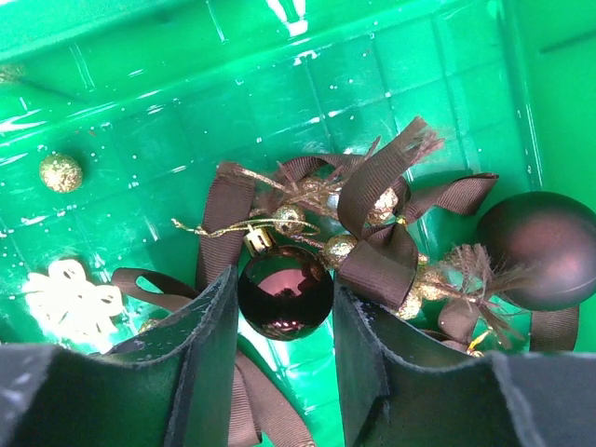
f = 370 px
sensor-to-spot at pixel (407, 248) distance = 0.127 meters
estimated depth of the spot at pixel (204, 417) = 0.074 meters
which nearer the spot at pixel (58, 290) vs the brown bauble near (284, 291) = The brown bauble near (284, 291)
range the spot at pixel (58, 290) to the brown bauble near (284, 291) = 0.095 meters
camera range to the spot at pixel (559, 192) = 0.159 meters
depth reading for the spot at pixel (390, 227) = 0.138 meters
